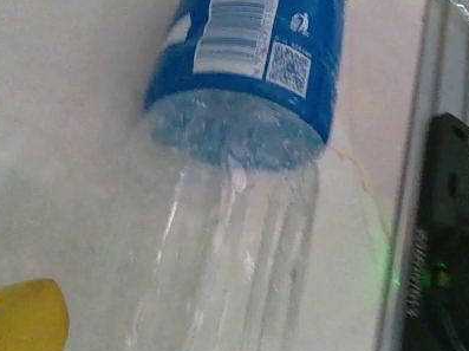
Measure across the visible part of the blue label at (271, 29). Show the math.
Real size ≈ 5.7 cm
Opposite edges: (177, 12), (340, 42)
Size in the image = √((340 − 177)² + (42 − 12)²) = 166 px
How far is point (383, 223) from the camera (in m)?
0.233
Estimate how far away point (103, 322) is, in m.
0.148
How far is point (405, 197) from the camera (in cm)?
24.7
